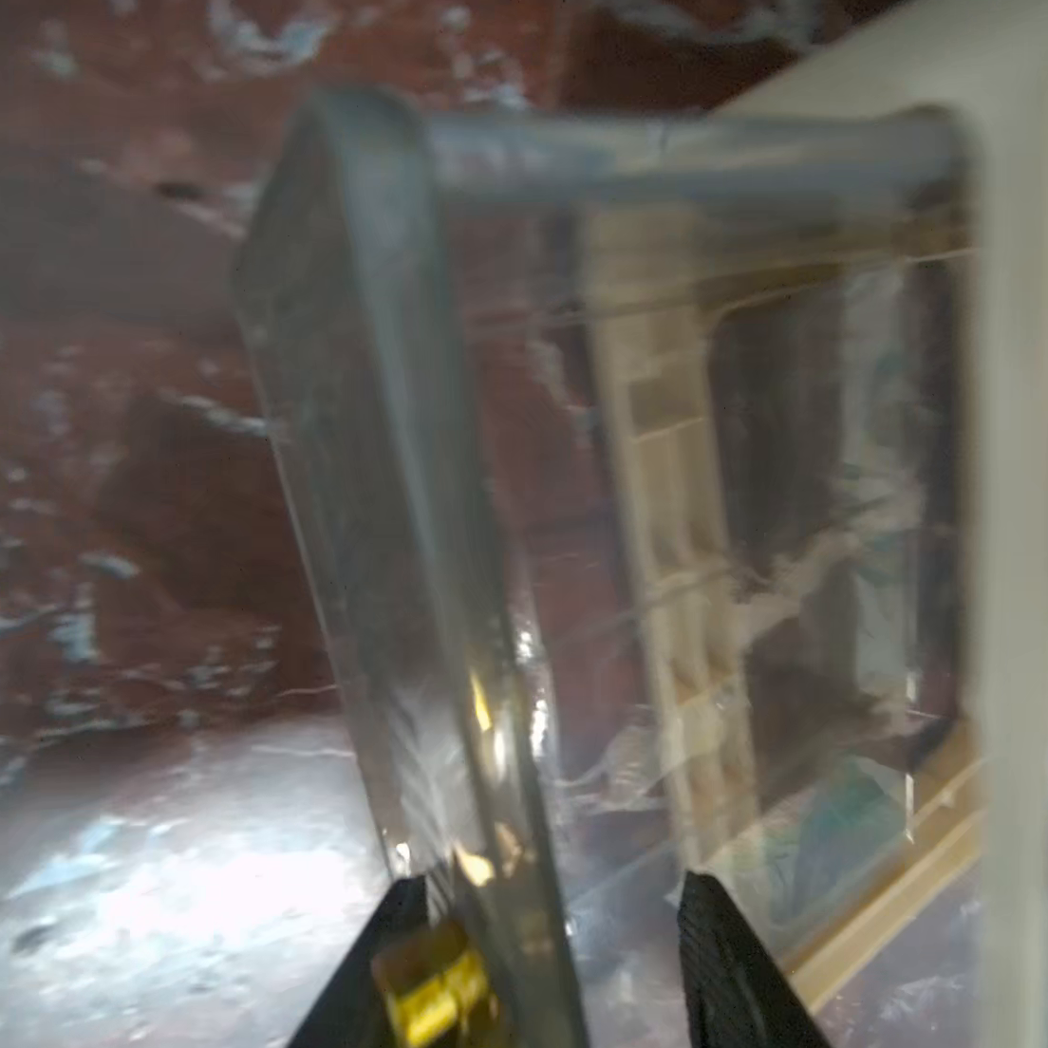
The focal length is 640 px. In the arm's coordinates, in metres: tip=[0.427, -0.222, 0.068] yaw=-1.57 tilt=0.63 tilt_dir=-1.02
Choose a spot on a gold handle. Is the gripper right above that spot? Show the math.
Gold handle: at (433, 989)
Going straight down, the gripper lands at: (438, 769)
Offset right in the picture: about -0.023 m
Offset up in the picture: about 0.007 m (measured parallel to the ground, though from here the point appears below the landing spot)
Picture right, in the arm's axes = (cos(yaw), sin(yaw)) = (cos(-1.57), sin(-1.57)) = (0.001, -1.000)
Picture up, in the arm's axes = (-sin(yaw), cos(yaw)) = (1.000, 0.001)
Move = offset right * picture right + offset up * picture up = -0.023 * (0.001, -1.000) + 0.007 * (1.000, 0.001) = (0.007, 0.023) m
Target = tip + move = (0.427, -0.222) + (0.007, 0.023) = (0.434, -0.199) m
Distance to move = sqrt(0.007^2 + 0.023^2) = 0.024 m
Lined up (within 0.02 m)? 0.024 >= 0.02, so no
